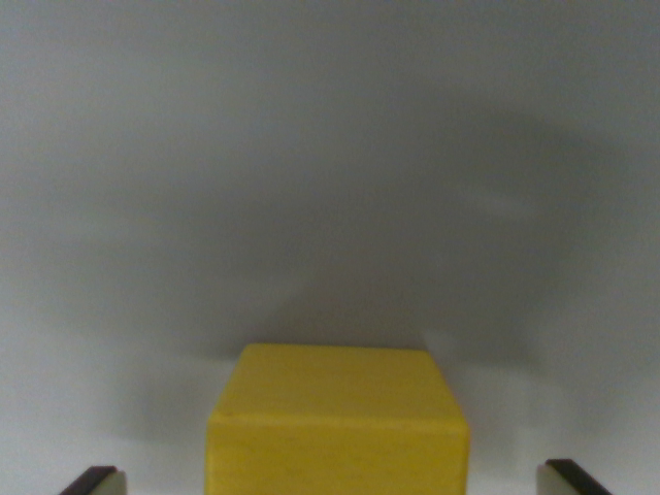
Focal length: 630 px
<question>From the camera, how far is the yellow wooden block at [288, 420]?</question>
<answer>about 10.3 cm</answer>
